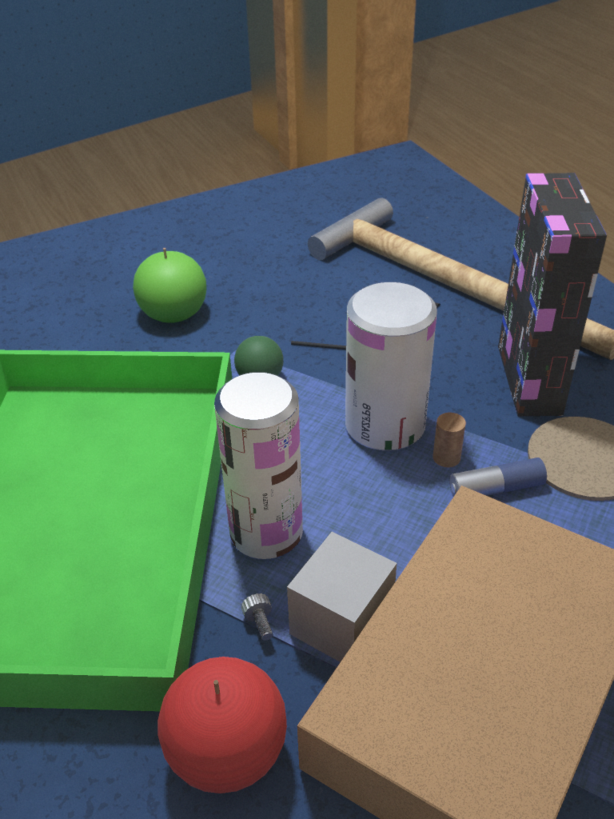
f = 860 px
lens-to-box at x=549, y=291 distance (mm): 637
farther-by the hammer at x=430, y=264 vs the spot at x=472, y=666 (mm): 373
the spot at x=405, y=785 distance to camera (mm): 438
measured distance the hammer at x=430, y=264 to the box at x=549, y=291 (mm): 238
